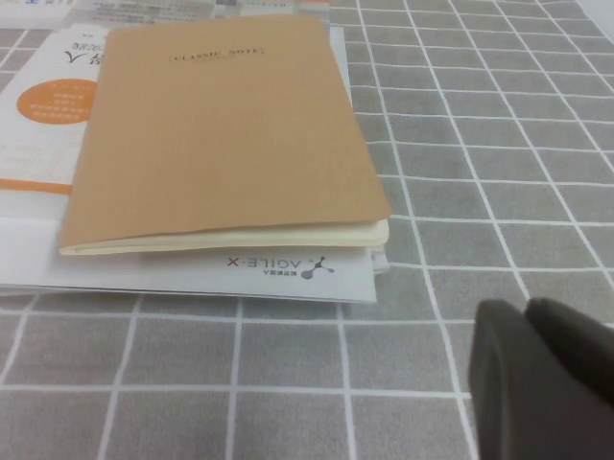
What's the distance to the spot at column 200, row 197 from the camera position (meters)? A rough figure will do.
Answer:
0.26 m.
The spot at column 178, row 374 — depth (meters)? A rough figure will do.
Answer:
0.25 m.
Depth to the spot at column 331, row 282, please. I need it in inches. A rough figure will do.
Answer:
10 in.
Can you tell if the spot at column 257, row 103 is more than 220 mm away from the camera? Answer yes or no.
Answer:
Yes.
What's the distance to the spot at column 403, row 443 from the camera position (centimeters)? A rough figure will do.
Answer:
23 cm.
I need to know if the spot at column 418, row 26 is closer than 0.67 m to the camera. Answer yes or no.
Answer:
Yes.
